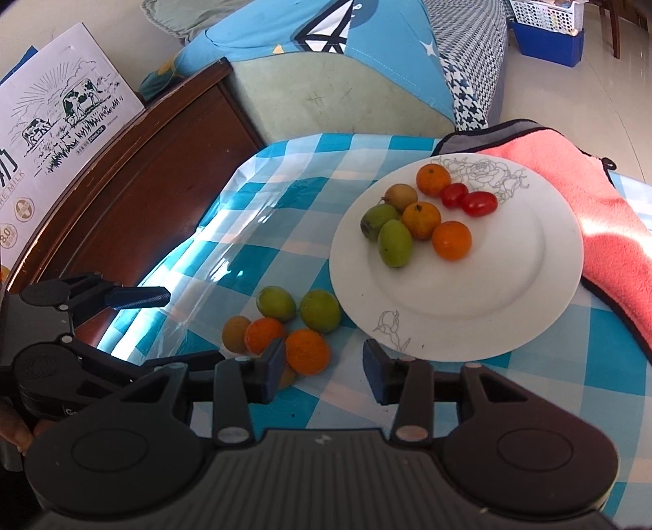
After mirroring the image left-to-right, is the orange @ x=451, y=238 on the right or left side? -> left
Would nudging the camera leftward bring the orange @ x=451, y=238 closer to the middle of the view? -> no
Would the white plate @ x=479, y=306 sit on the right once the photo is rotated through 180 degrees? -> no
